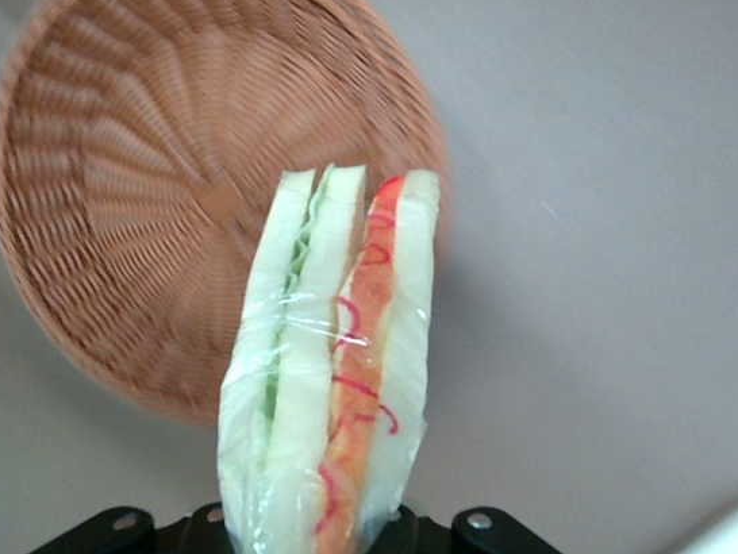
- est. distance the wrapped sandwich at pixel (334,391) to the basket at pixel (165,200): 299 millimetres
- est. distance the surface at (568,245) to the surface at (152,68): 297 millimetres
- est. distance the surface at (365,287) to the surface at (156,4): 288 millimetres
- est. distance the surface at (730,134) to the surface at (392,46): 211 millimetres
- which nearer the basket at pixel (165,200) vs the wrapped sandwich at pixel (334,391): the wrapped sandwich
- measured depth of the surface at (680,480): 366 millimetres
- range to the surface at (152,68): 348 millimetres
